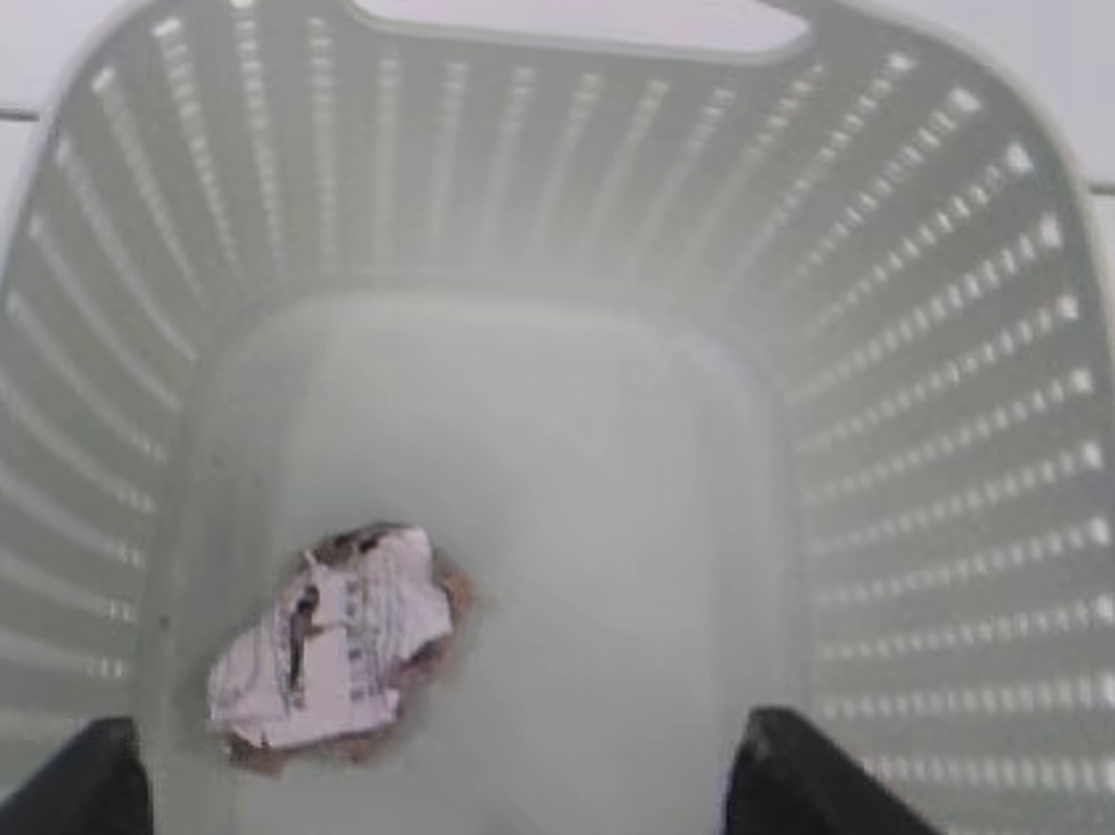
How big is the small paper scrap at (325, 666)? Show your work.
Physical size ≈ 4.7 cm
Edge pixels: (260, 746), (430, 540)
Apparent size = √((430 - 260)² + (746 - 540)²) = 267 px
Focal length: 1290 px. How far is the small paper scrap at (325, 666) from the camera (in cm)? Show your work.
Distance from the camera = focal length · physical size / apparent size = 1290 · 4.7 / 267 = 22.7 cm
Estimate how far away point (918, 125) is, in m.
0.203
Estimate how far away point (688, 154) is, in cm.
22.4
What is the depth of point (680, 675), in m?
0.256
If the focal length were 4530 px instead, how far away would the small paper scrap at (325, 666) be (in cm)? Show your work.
Distance from the camera = focal length · physical size / apparent size = 4530 · 4.7 / 267 = 79.7 cm
